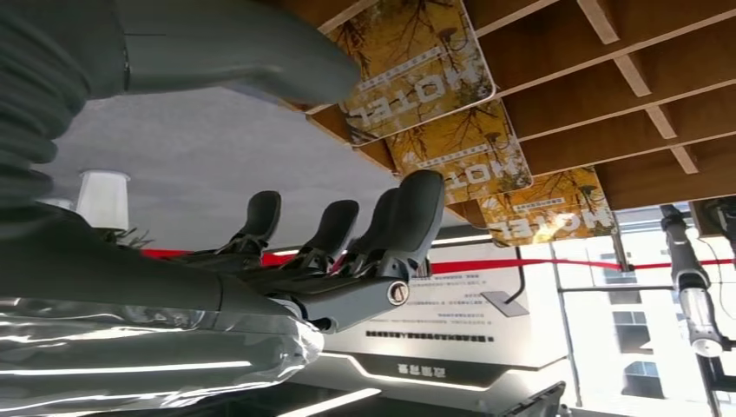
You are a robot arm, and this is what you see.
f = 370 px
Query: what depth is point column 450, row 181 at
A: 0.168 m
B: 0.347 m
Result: A: 0.168 m
